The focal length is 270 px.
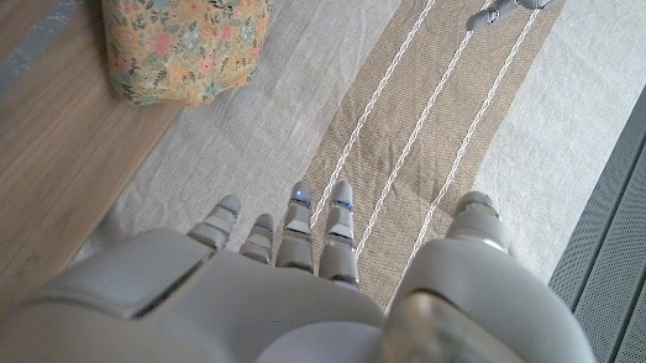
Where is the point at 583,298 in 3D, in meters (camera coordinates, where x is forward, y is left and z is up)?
(1.047, -1.093, -0.452)

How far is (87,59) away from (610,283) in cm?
166.9

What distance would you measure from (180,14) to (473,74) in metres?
0.566

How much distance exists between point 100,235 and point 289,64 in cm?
44.6

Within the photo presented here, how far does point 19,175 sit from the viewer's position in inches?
12.74

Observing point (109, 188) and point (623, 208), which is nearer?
point (109, 188)

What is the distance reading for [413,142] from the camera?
0.572m

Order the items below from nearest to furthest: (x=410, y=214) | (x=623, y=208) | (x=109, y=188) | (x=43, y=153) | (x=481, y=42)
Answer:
(x=43, y=153) < (x=109, y=188) < (x=410, y=214) < (x=481, y=42) < (x=623, y=208)

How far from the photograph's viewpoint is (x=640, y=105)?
1274 millimetres

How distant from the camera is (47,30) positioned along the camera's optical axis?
0.276 metres

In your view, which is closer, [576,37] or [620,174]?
[576,37]

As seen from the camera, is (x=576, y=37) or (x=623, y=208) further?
(x=623, y=208)

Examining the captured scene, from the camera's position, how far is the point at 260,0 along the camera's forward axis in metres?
0.460

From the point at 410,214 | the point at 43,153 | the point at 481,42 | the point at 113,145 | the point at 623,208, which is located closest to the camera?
the point at 43,153

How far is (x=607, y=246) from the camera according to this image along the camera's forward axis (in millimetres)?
1095

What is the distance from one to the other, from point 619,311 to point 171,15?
159.9 cm

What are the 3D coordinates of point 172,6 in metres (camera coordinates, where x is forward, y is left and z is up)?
(0.323, 0.161, 0.173)

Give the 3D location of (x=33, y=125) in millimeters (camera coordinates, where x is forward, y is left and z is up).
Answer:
(309, 296, 52)

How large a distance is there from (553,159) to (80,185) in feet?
2.931

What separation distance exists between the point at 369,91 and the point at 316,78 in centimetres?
11.1

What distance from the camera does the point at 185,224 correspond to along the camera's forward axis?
51.2 centimetres

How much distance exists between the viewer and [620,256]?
3.438ft

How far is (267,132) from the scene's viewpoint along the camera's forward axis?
0.549 m
